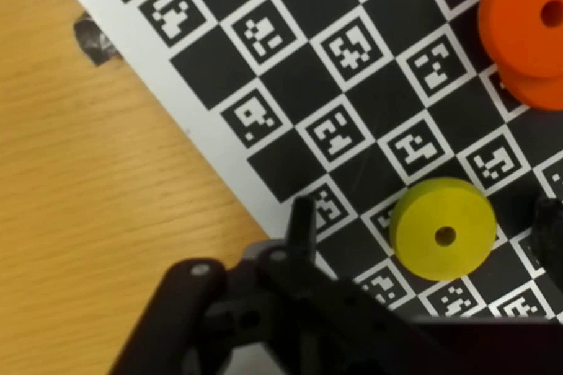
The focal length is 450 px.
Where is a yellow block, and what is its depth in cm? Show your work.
Pixel: (443, 227)
Endpoints: (390, 229), (495, 229)
Apparent size = 495 - 390 = 105 px
Physical size ≈ 3.6 cm
Depth = focal length × physical size / apparent size = 450 × 3.6 / 105 = 15.4 cm
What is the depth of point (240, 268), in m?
0.120
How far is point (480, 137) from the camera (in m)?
0.156
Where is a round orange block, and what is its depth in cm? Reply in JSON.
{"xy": [547, 4], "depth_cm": 12.8}
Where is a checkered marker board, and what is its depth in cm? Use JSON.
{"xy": [291, 31], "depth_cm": 14.3}
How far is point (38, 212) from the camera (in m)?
0.184
